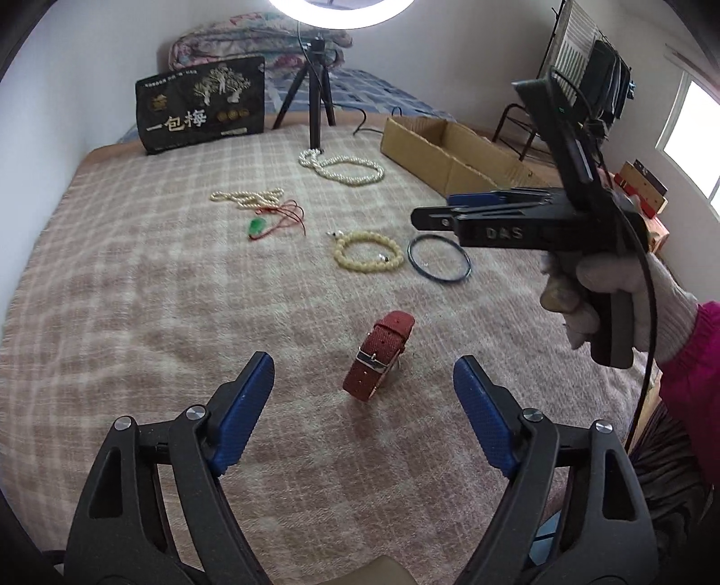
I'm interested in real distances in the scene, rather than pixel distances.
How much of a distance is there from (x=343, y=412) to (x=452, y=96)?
2141 mm

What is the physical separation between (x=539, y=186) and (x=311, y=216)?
365 millimetres

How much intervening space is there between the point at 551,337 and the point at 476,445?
15.0 cm

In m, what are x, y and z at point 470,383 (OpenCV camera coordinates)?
(0.041, 0.037, 0.093)

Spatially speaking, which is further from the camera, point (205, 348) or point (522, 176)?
point (522, 176)

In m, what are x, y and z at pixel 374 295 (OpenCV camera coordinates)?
(0.011, 0.009, 0.237)

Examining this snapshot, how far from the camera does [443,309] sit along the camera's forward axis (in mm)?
240

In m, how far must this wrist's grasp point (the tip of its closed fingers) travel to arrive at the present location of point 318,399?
0.068

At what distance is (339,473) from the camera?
0.145 m

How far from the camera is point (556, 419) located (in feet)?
0.597

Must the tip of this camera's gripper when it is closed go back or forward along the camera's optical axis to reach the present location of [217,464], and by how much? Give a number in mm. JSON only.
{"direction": "back", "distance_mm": 77}

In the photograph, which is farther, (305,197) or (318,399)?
(305,197)

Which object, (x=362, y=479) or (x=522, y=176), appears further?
(x=522, y=176)

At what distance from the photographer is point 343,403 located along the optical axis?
17.6cm

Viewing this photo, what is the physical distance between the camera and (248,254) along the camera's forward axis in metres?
0.243

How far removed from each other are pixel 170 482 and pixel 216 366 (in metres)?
0.095

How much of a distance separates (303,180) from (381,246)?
5.73 inches

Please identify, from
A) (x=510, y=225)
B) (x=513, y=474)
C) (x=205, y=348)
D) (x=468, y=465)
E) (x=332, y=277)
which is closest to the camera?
(x=513, y=474)

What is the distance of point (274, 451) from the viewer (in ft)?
0.481

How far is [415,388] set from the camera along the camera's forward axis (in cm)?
19.1

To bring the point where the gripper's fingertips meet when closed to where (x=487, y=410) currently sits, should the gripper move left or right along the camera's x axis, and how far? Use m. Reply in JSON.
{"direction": "right", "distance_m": 0.041}

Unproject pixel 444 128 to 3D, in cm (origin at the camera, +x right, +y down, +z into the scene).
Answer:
(16.4, -30.7, 46.6)

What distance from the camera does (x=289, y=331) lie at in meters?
0.202

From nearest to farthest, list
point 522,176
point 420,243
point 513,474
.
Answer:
point 513,474 → point 420,243 → point 522,176

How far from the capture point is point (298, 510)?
0.125 m

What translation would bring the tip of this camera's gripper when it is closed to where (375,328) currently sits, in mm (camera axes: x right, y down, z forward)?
(9, -9, 30)

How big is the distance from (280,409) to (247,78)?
0.483 metres
